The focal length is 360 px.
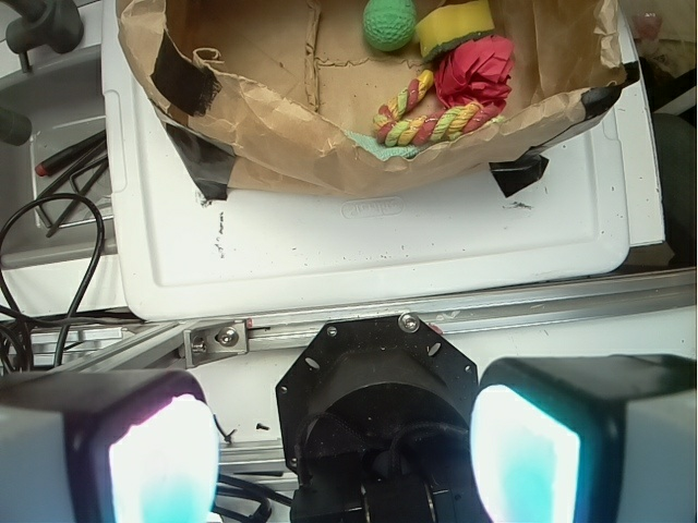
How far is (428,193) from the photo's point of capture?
0.956ft

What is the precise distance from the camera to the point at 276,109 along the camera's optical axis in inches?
6.24

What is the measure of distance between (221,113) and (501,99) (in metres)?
0.194

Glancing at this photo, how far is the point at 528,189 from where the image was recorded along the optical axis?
28.8 cm

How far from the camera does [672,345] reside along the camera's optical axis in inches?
11.59

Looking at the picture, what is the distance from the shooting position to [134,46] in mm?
167

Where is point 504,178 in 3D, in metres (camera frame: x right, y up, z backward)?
(0.135, 0.069, -0.277)

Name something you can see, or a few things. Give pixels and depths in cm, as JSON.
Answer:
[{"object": "ball", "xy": [389, 24], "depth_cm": 25.1}]

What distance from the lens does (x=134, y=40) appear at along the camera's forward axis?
166 millimetres

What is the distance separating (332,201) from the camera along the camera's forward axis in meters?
0.295

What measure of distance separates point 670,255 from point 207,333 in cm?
40.8

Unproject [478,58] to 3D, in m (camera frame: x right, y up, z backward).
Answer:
(0.097, 0.138, -0.229)

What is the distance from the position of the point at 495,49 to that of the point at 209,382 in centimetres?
34.2

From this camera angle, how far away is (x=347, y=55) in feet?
0.910
